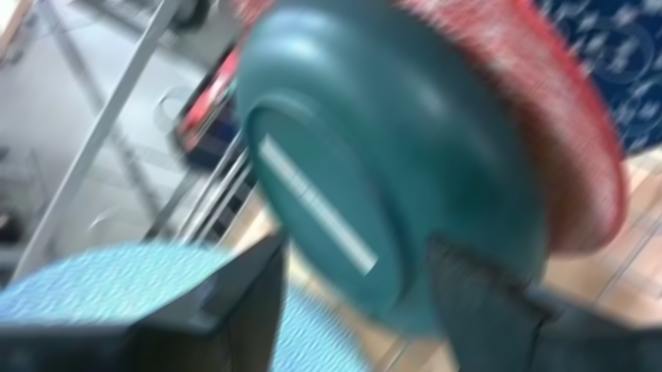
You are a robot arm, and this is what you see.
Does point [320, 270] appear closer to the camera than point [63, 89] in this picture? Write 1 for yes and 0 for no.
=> 1
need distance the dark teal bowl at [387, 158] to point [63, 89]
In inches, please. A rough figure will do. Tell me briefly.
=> Somewhere around 130 inches.
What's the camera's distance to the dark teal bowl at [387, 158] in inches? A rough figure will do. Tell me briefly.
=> Roughly 5 inches.
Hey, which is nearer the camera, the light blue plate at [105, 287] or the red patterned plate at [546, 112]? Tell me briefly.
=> The red patterned plate sits closer.
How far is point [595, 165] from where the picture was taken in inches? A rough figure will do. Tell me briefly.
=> Around 4 inches.
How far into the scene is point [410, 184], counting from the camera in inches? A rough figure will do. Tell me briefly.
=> It's roughly 5 inches from the lens.
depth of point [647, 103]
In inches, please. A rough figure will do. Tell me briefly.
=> It's 6 inches away.
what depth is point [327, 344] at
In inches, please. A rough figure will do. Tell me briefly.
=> About 10 inches from the camera.
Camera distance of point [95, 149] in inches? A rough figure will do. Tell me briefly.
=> Roughly 10 inches.
